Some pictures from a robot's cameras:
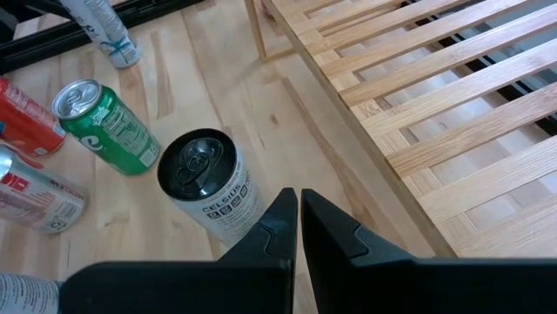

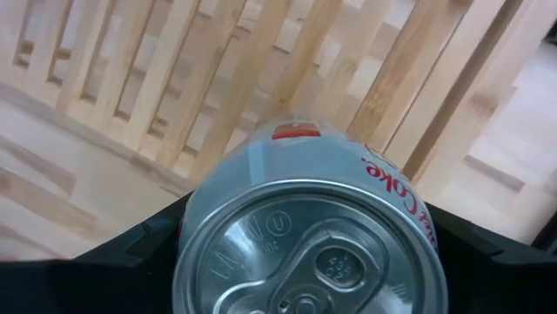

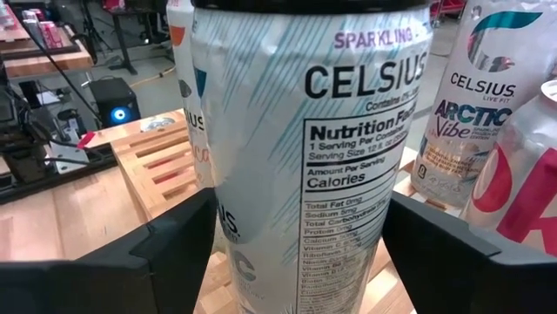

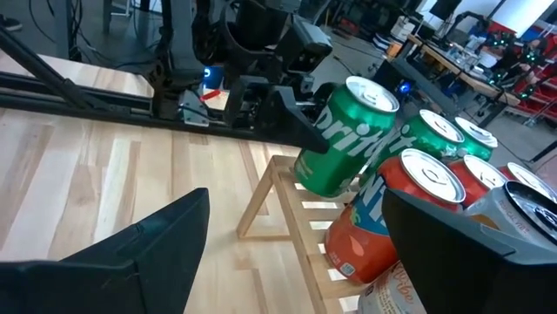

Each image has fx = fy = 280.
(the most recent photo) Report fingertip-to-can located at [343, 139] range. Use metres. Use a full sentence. The can located at [343, 139] lies roughly 0.163 m from the fingertips.
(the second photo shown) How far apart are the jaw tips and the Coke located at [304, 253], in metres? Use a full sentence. The separation between the fingertips and the Coke located at [304, 253] measures 0.051 m.
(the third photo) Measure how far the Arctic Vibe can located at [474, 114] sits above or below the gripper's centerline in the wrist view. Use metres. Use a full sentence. According to the wrist camera, the Arctic Vibe can located at [474, 114] sits relative to the claw's center line at 0.016 m up.
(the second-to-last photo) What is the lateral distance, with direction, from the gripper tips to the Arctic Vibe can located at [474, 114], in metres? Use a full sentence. The arm's lateral step to align the jaws with the Arctic Vibe can located at [474, 114] is 0.120 m right.
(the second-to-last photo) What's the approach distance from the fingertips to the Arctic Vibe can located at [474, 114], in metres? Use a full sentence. The fingertips would draw level with the Arctic Vibe can located at [474, 114] after a forward move of 0.085 m.
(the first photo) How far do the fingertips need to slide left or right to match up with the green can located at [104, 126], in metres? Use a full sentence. Lining my fingers up with the green can located at [104, 126] takes a sideways move of 0.196 m left.
